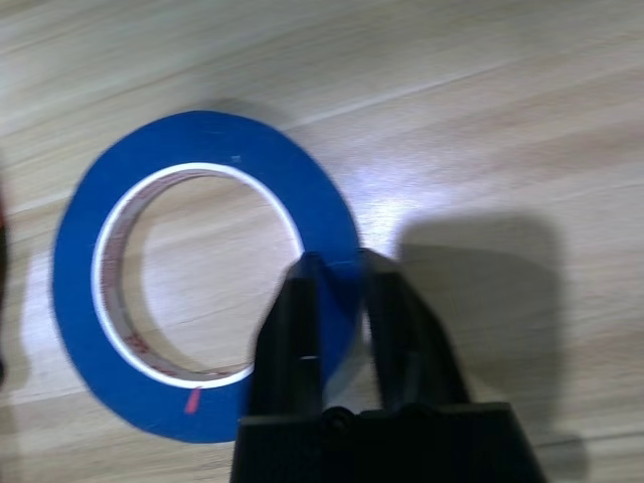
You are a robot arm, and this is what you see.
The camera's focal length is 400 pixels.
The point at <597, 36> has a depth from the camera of 13.6 centimeters.
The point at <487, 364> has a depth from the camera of 14.5 centimeters.
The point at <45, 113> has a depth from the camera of 17.9 centimeters.
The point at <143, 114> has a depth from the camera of 16.8 centimeters.
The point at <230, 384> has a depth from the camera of 14.4 centimeters.
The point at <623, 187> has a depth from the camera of 13.8 centimeters.
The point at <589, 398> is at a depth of 13.8 centimeters.
